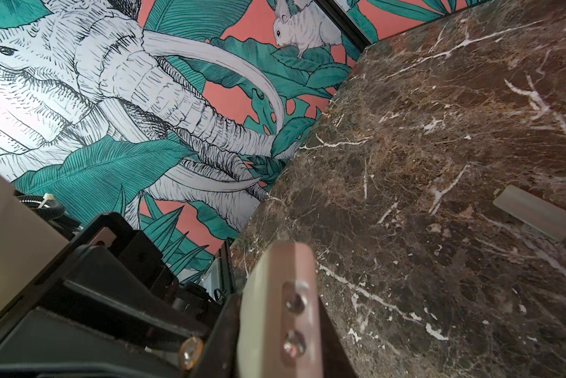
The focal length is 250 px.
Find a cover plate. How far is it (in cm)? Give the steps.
Pixel: (537, 217)
Opposite edges: (531, 225), (543, 200)
Size in pixels = √((543 - 531)² + (225 - 200)²) = 28 px
True size ≈ 2.4 cm
Distance = focal length · true size / size in pixels = 250 · 2.4 / 28 = 21.4 cm
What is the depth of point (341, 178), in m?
0.495
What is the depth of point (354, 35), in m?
0.786
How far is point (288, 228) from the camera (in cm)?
55.7
